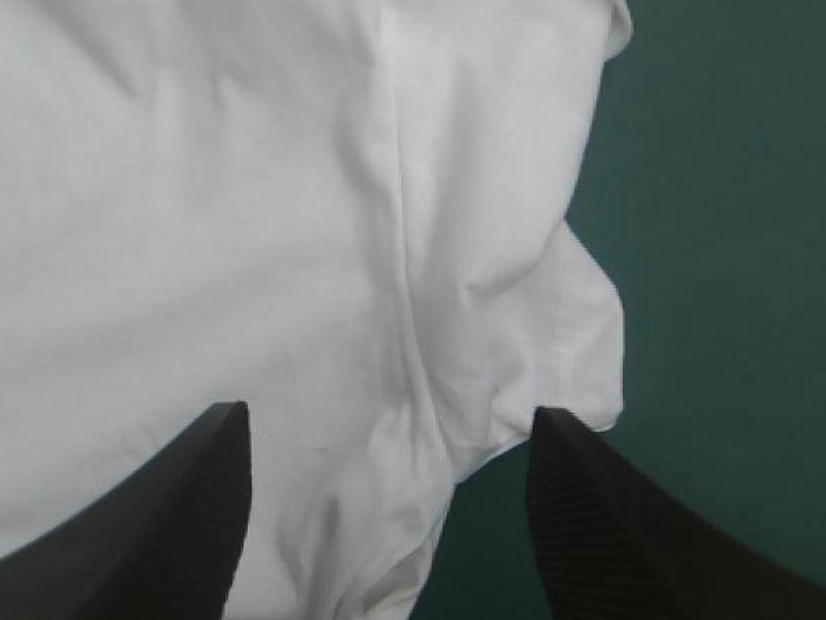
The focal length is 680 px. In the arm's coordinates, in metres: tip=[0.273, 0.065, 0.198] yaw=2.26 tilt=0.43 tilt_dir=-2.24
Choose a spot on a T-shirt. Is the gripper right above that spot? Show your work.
T-shirt: pixel (277, 191)
Going straight down, the gripper lands at: (413, 388)
Gap right in the image ≈ -0.050 m
Gap up in the image ≈ 0.067 m
Image right, in the arm's axes = (cos(yaw), sin(yaw)) = (cos(2.26), sin(2.26)) = (-0.636, 0.772)
Image up, in the arm's axes = (-sin(yaw), cos(yaw)) = (-0.772, -0.636)
Move = gap right * image right + gap up * image up = -0.050 * (-0.636, 0.772) + 0.067 * (-0.772, -0.636) = (-0.020, -0.081) m
Target = tip + move = (0.273, 0.065) + (-0.020, -0.081) = (0.253, -0.016) m
Length of the move = sqrt((-0.020)^2 + (-0.081)^2) = 0.083 m
Lined up (within 0.02 m)? 0.083 >= 0.02, so no
